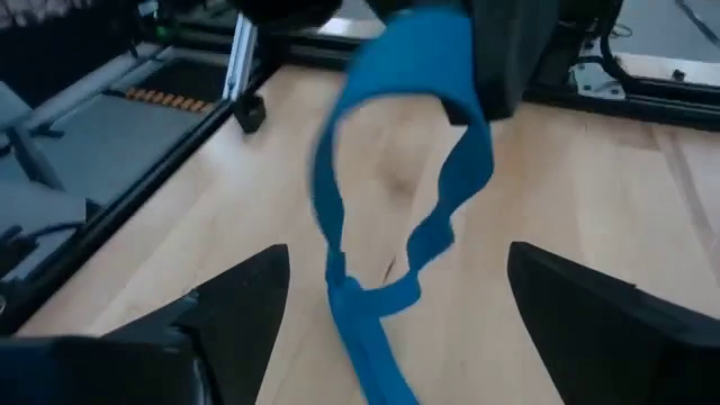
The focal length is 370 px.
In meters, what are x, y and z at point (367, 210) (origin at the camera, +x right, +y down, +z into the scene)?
(0.007, 0.009, 0.323)

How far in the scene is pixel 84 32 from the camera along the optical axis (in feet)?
6.522

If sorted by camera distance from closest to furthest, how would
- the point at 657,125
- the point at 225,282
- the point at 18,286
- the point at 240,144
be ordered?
the point at 225,282 < the point at 18,286 < the point at 240,144 < the point at 657,125

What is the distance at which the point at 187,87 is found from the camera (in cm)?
211.7

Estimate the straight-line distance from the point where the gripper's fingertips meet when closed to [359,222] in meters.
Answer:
0.206

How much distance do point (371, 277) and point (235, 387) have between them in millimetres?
206

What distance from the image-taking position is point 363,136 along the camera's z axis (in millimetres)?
401

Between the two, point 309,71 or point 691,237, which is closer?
point 691,237

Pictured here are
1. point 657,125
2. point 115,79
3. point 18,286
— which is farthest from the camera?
point 115,79

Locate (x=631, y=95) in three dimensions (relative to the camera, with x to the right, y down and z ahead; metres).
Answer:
(0.326, -0.126, 0.433)

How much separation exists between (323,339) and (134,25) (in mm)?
574

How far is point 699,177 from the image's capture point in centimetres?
35.4

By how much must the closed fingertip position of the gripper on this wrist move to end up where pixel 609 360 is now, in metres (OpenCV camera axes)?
(0.036, 0.012, -0.041)

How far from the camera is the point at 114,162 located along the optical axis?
1.618m

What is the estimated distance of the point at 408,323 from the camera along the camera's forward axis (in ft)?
0.821

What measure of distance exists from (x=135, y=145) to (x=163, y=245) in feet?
5.558

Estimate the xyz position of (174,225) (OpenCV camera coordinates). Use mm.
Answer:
(-158, 22, 312)

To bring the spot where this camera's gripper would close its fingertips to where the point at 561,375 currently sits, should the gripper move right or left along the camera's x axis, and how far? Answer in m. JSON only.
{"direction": "right", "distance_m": 0.035}

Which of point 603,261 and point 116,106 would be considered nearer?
point 603,261

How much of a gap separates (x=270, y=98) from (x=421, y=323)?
33.7 centimetres

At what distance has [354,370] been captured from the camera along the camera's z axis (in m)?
0.228

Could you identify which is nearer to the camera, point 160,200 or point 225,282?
point 225,282

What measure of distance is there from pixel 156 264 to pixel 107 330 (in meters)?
0.055

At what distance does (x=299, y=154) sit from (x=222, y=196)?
0.089m

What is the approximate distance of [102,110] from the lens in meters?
1.922

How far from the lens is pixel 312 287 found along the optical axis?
10.63 inches

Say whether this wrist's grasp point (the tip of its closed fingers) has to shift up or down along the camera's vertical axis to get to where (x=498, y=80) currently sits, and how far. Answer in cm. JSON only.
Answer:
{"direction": "up", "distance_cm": 3.6}
